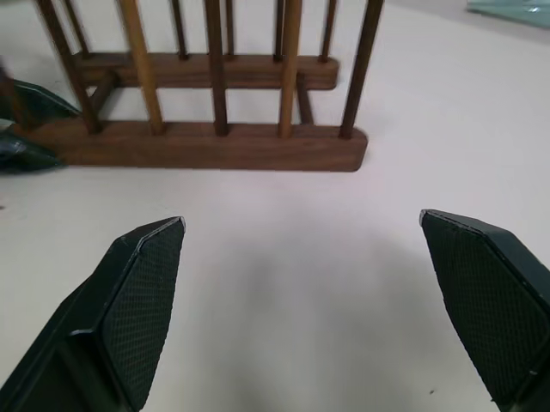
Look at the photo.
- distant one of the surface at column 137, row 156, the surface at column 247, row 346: the surface at column 137, row 156
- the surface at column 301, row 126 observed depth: 8 inches
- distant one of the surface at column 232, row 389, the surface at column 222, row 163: the surface at column 222, row 163
